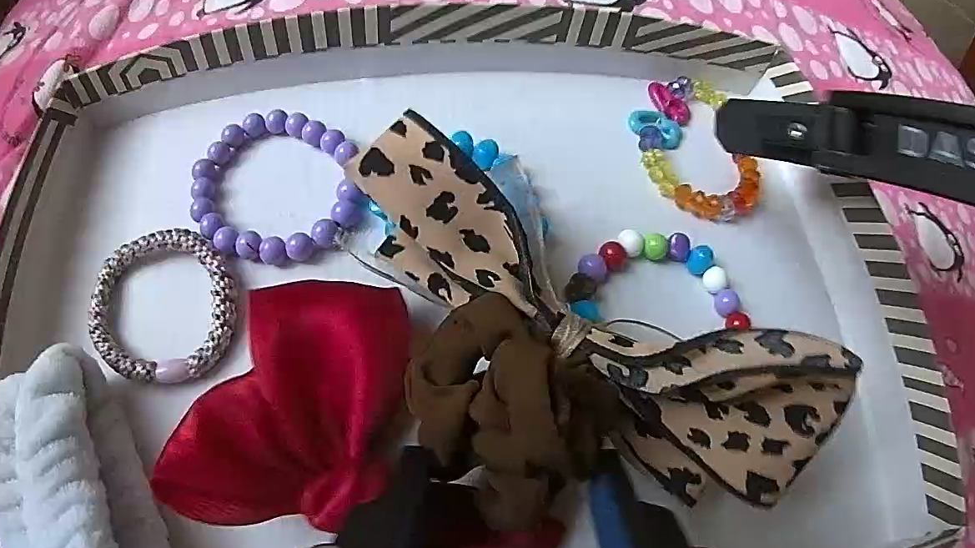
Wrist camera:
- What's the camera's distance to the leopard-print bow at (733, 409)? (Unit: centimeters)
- 11.2 centimeters
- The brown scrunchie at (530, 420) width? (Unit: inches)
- 1.9 inches
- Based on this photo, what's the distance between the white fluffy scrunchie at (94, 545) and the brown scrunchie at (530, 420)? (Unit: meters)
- 0.110 meters
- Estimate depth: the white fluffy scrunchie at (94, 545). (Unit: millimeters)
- 86 millimeters
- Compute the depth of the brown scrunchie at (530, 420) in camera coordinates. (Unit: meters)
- 0.110 meters
